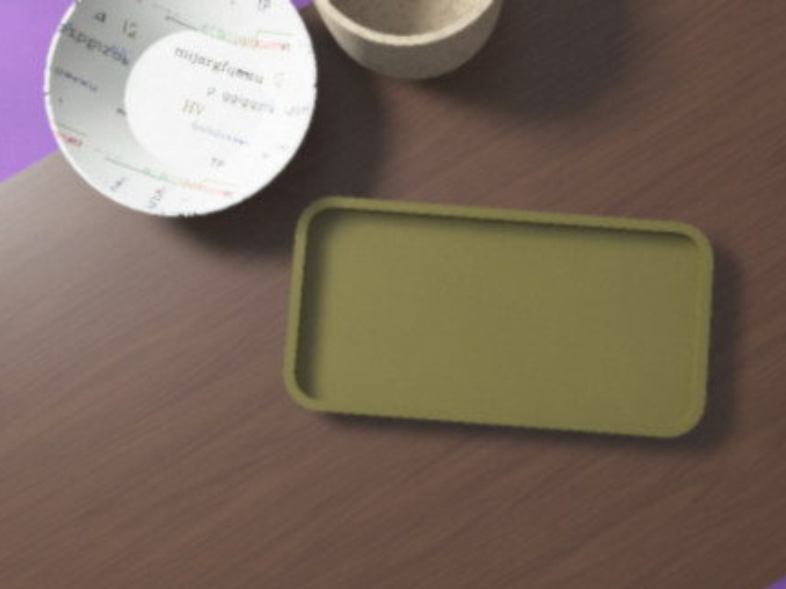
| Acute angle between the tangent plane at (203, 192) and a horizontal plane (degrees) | 46 |
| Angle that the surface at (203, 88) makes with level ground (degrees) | 0 |
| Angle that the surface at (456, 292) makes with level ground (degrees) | 0 |
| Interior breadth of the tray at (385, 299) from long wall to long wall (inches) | 4.1 |
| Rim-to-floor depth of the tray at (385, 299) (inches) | 0.4 |
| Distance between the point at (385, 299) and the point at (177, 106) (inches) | 6.2 |
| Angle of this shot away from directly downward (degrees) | 8 |
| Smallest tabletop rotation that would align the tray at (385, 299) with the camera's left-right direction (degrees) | 5 |
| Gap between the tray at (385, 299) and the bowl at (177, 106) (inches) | 1.2 |
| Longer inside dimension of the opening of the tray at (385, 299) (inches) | 8.5 |
